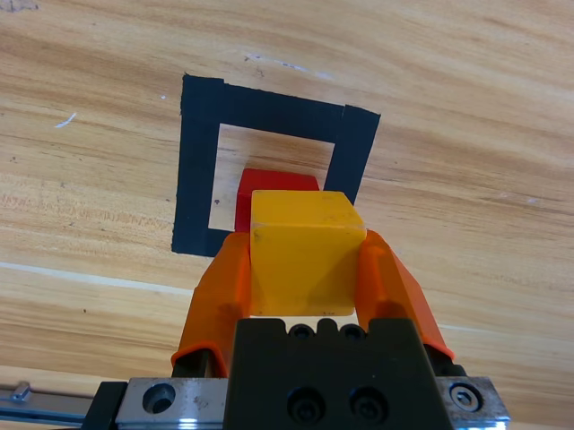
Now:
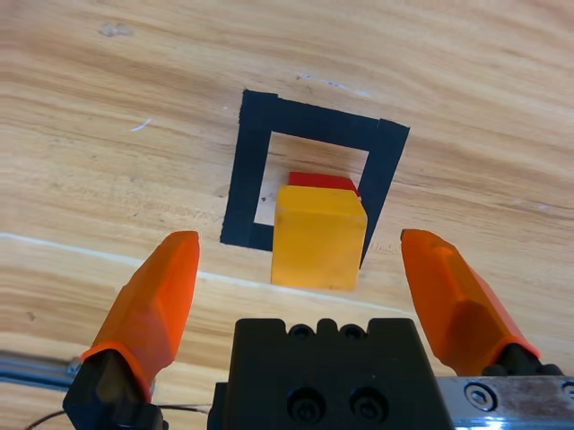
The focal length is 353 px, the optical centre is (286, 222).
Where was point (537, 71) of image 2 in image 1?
[525, 44]
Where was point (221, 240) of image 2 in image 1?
[173, 249]
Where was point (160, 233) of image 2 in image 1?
[103, 243]
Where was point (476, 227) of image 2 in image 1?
[459, 225]
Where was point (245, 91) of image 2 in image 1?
[185, 77]
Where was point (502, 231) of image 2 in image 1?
[487, 228]
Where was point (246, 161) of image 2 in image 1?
[193, 159]
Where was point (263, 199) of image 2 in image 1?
[216, 201]
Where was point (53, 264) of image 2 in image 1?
out of view
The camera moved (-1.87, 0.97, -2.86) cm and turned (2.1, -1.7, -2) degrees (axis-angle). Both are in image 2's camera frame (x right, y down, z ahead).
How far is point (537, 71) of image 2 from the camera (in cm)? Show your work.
Match in image 1: (525, 44)
Lens distortion: small
With the camera's turn undone = (525, 44) rotated by (-2.1, 1.7, 2) degrees = (542, 65)
Disparity in y = 65 - 71 = -6 px, too small to triangulate
Estimated depth ≈ 20.0 cm
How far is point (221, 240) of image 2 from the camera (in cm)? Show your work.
Match in image 1: (173, 249)
Lens distortion: small
With the camera's turn undone = (173, 249) rotated by (-2.1, 1.7, 2) degrees = (183, 258)
Disparity in x = 183 - 221 = -38 px
Pixels from centre = 183 - 286 = -103 px
Depth = (focal length · move right - pixels from centre · move ahead) / disparity = (353 · (-1.87) - (-103) · (-2.86)) / (-38) = (-660.11 - 294.58) / (-38) = -954.69 / (-38) = 25.1 cm
